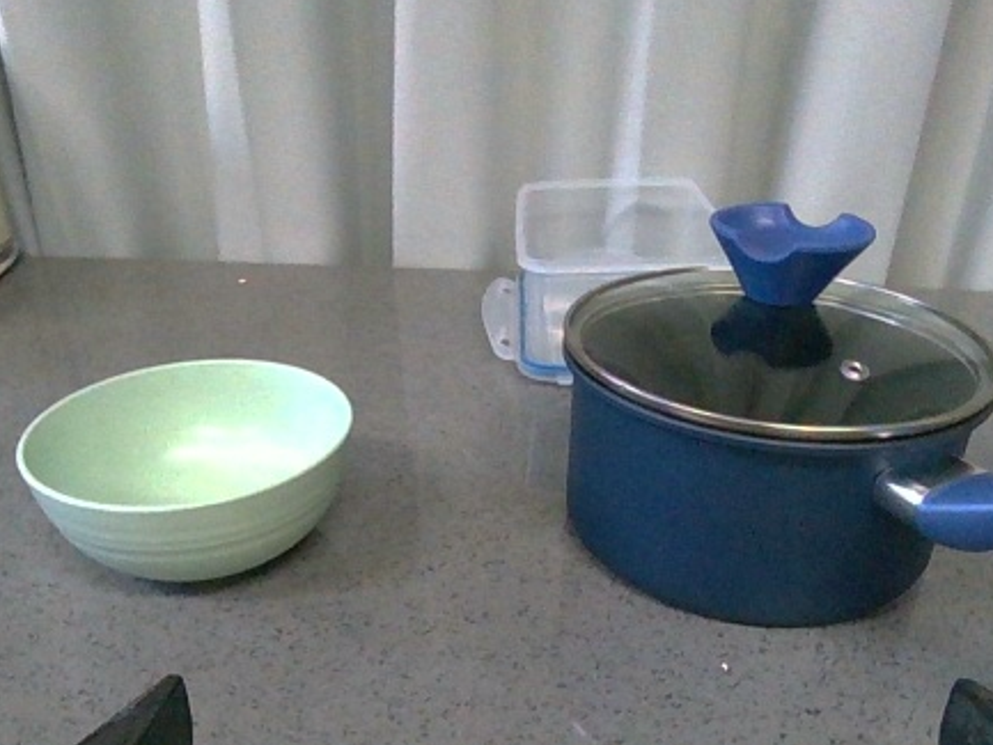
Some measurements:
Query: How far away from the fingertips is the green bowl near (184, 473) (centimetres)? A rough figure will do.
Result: 36 centimeters
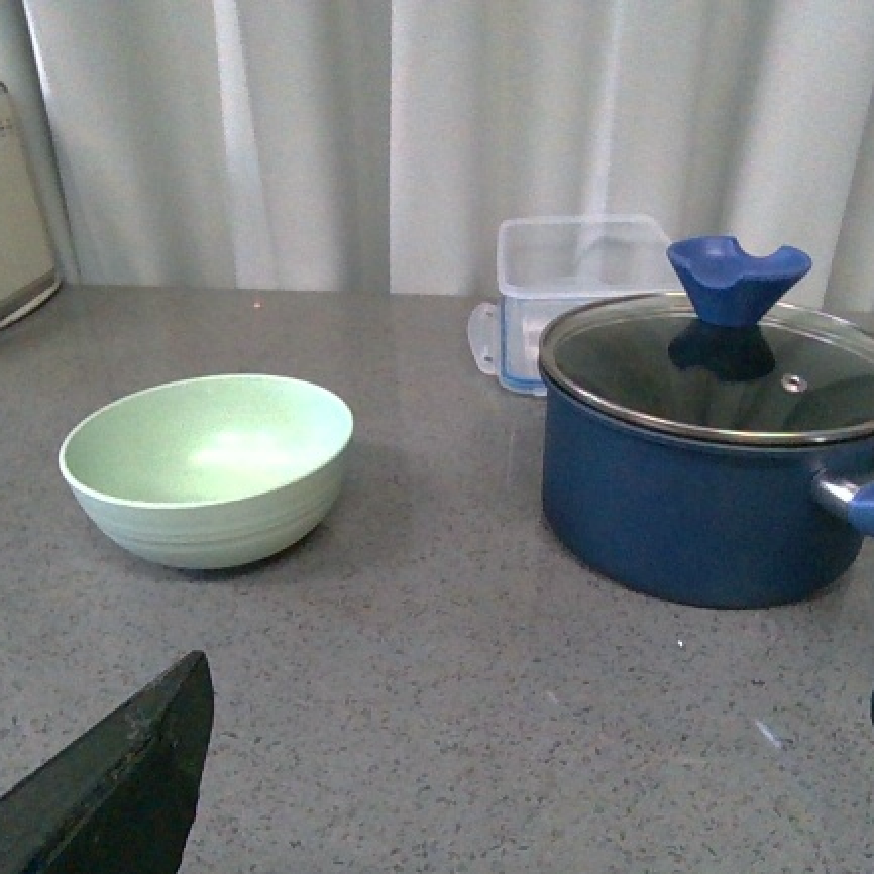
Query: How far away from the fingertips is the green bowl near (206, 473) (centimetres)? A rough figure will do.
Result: 36 centimeters
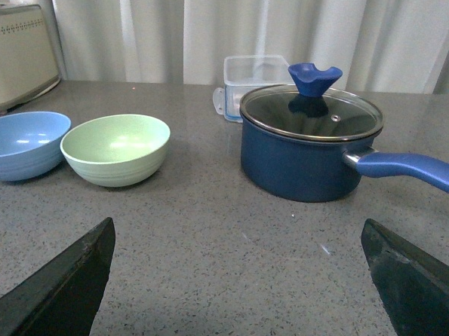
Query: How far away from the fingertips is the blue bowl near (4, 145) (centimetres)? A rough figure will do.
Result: 44 centimeters
